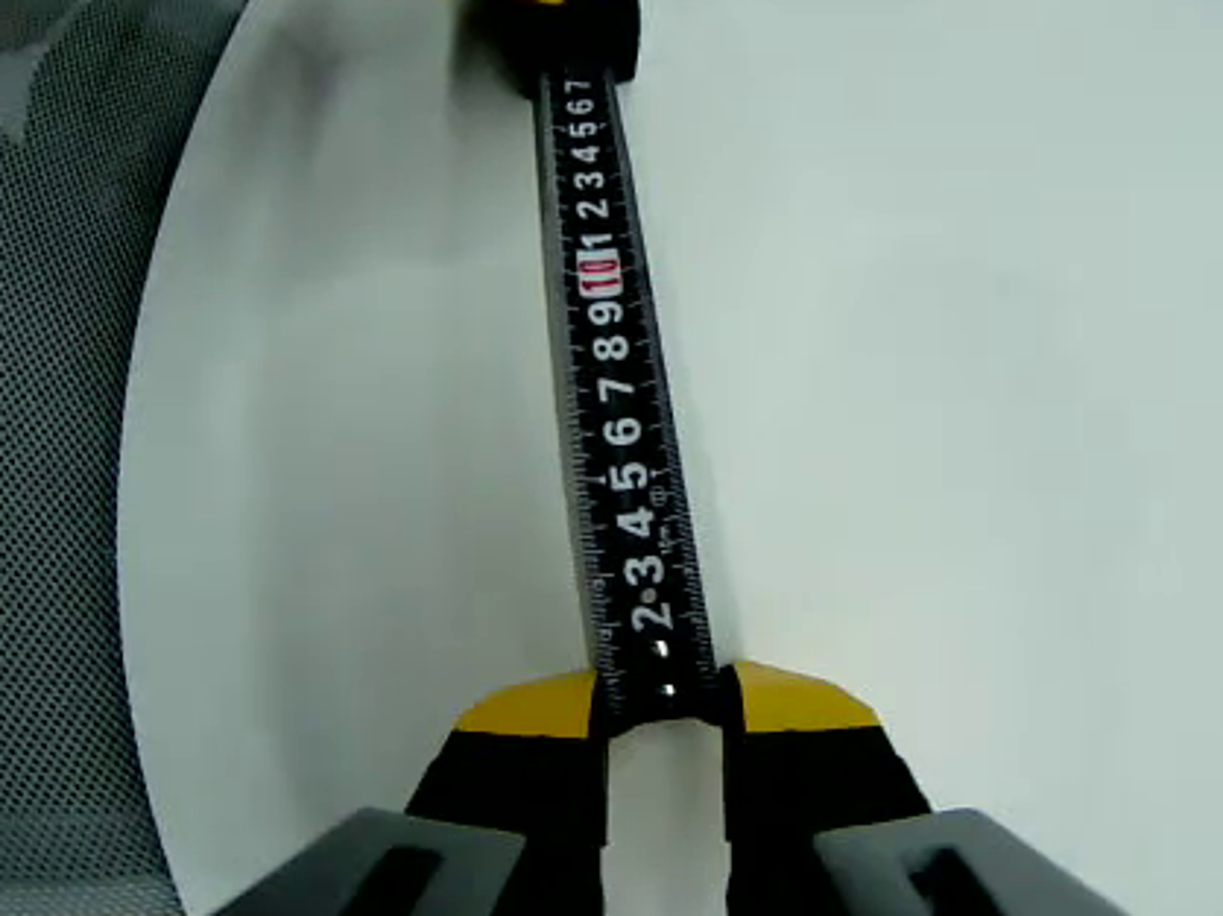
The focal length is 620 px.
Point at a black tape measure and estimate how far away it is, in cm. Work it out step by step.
Pixel: (633, 525)
Edge pixels: (563, 405), (664, 389)
Size in the image = sqrt((664 - 563)^2 + (405 - 389)^2) = 102 px
Physical size ≈ 2.2 cm
Distance = focal length * physical size / size in the image = 620 * 2.2 / 102 = 13.4 cm
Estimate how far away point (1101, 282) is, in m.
0.153
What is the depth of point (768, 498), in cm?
13.8
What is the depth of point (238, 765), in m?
0.117
